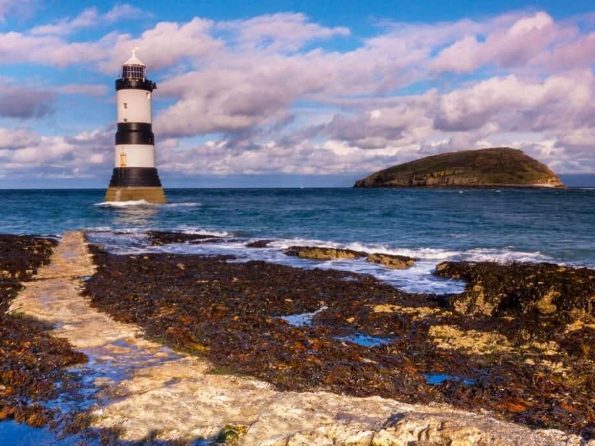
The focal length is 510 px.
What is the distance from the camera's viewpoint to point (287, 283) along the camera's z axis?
49.1 ft

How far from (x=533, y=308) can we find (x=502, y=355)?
284 centimetres

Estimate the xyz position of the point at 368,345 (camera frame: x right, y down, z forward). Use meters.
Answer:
(1.28, 2.20, 9.15)

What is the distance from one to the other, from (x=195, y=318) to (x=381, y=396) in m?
4.84

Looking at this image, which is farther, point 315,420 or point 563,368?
point 563,368

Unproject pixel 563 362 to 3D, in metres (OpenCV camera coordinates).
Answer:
(4.21, 2.22, 7.97)

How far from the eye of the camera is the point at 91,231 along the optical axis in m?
33.2

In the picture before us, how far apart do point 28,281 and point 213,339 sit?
850 cm

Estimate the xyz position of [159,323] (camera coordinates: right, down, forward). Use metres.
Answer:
(-2.70, 1.97, 10.07)

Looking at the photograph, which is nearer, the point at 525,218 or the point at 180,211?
the point at 525,218

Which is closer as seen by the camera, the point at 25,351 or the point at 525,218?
the point at 25,351

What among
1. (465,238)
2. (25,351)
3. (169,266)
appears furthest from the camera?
(465,238)

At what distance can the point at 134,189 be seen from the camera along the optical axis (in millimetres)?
50566

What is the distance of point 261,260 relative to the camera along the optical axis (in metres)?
19.9

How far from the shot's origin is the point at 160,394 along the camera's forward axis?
638 centimetres

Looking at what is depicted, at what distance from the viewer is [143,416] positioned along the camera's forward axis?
5786 mm

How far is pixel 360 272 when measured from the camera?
56.5 ft

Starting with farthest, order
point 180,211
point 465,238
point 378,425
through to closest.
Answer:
point 180,211, point 465,238, point 378,425

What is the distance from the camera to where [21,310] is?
11010mm

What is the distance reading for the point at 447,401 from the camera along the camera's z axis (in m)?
6.60

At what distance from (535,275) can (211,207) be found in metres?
55.5

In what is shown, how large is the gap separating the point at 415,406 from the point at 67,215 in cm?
4940

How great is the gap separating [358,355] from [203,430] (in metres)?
3.45
